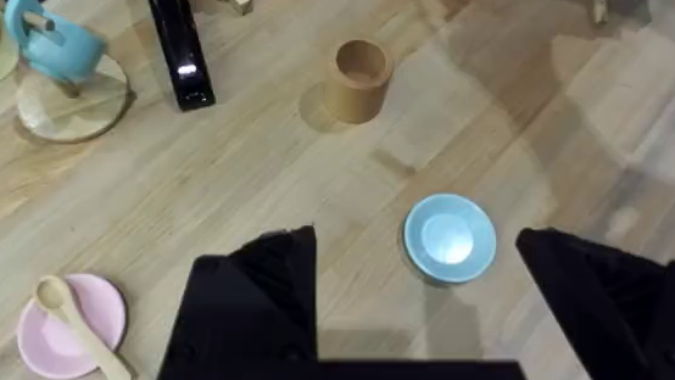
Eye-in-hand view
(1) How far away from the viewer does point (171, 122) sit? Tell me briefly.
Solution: Looks like 0.416 m.
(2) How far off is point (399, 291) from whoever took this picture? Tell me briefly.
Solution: It's about 0.373 m away.
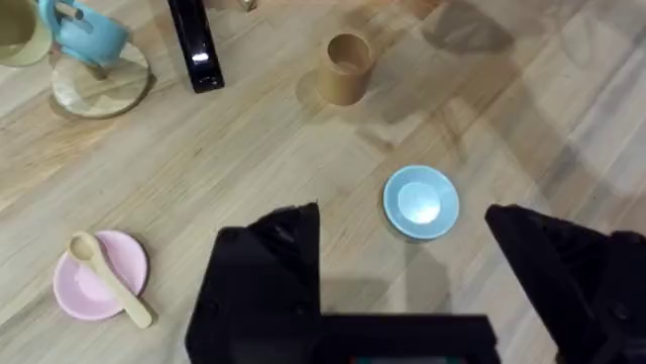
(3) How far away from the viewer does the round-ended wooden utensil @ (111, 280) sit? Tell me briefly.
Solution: Looks like 0.322 m.
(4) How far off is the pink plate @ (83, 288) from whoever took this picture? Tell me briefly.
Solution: It's about 0.332 m away.
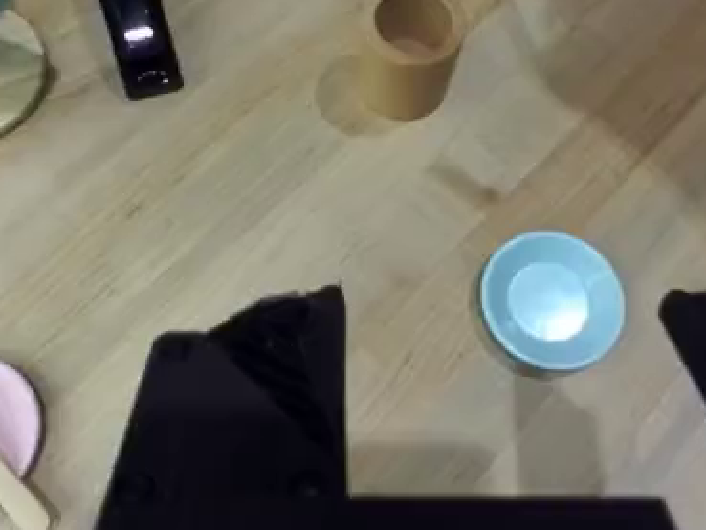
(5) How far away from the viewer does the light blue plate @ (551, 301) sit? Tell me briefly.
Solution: Looks like 0.389 m.
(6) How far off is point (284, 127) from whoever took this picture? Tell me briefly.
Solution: It's about 0.420 m away.
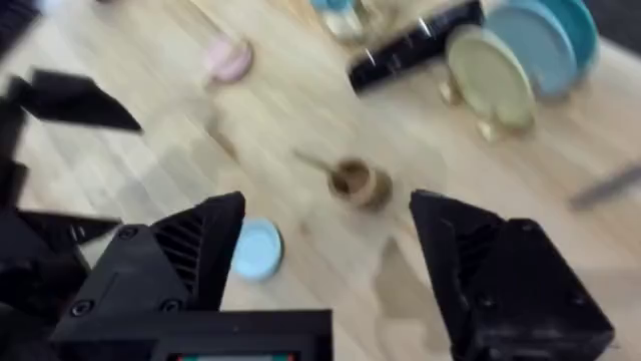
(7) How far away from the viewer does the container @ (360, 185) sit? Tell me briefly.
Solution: Looks like 0.440 m.
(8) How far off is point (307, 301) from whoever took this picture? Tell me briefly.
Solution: It's about 0.459 m away.
